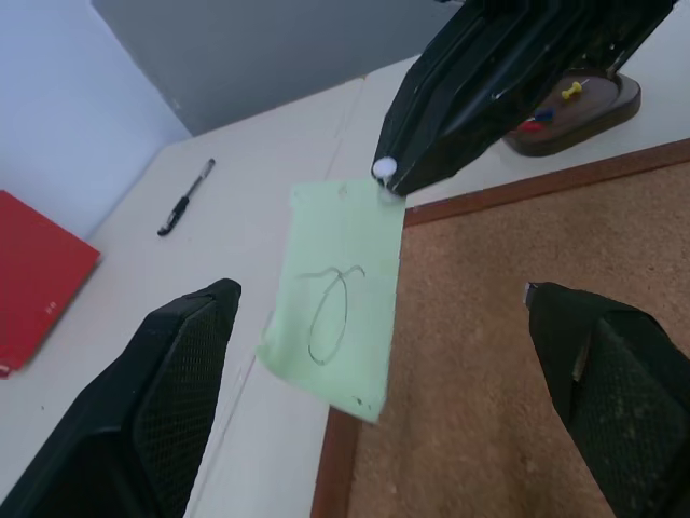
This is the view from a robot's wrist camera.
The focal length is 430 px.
**Question:** How much further from the camera does pixel [132, 200] appear to be than the green note @ [336, 297]?
**Answer:** Pixel [132, 200] is farther by 50.6cm.

**Question:** camera to pixel [445, 116] distance pls
**Answer:** Depth: 11.2cm.

**Question:** Looking at this photo, what's the depth of pixel [101, 249]?
**Answer:** I'd say 56.0cm.

**Question:** How far does pixel [682, 322] lie from the point of view of this shot?
**Answer:** Its depth is about 17.4cm.

**Question:** how far away is pixel [483, 17] from the camera in this shot
**Answer:** Pixel [483, 17] sits about 11.9cm away.

**Question:** How far does the camera sit from pixel [585, 346]?
**Answer:** Estimated at 7.5cm.

**Question:** I'd like the distance from the camera to pixel [209, 408].
**Answer:** Approximately 8.2cm.

